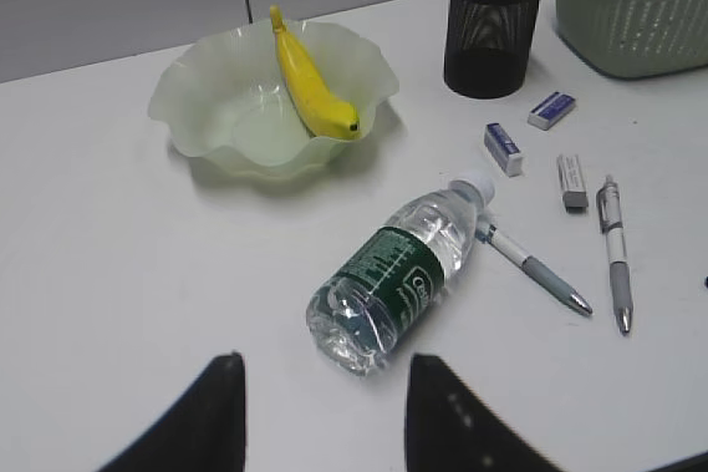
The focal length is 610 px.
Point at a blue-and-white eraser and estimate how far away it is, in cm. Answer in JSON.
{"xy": [560, 103], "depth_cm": 54.9}
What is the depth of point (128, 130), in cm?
59.9
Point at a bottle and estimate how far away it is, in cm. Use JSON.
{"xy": [363, 309], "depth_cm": 36.7}
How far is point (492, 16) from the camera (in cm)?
52.7
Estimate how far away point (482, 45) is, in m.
0.550
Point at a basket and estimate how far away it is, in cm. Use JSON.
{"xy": [631, 14], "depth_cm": 52.8}
